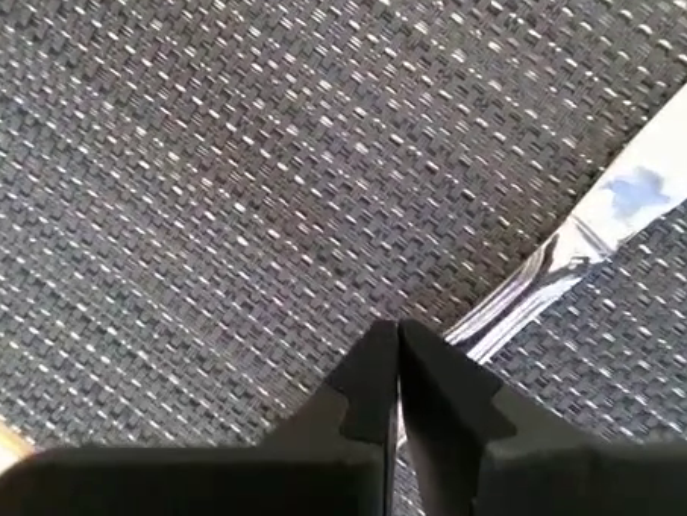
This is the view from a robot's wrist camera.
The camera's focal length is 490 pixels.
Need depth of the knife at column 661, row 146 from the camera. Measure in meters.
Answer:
0.107
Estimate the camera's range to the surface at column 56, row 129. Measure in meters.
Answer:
0.126
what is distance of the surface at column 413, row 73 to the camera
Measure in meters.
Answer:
0.113
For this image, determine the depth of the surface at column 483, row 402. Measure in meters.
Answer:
0.067
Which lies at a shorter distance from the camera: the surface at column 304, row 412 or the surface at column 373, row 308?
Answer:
surface at column 304, row 412
